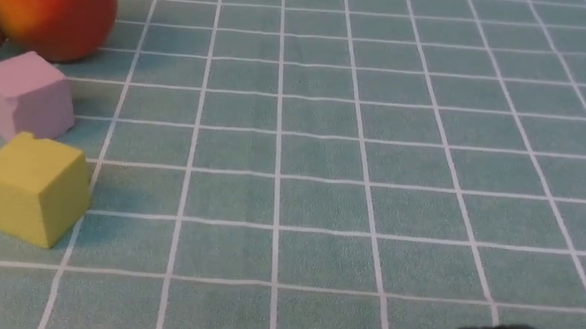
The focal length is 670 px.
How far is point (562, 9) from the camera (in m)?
0.52
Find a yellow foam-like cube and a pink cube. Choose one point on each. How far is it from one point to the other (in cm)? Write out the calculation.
Yellow foam-like cube: at (32, 179), depth ≈ 29.4 cm
Pink cube: at (23, 85), depth ≈ 34.9 cm
Gap across the image ≈ 5.6 cm
Depth gap = 34.9 − 29.4 = 5.5 cm
Total distance = √(gap across the image² + depth gap²) = √(5.6² + 5.5²) = 7.8 cm
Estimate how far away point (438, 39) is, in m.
0.48
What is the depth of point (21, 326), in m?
0.28
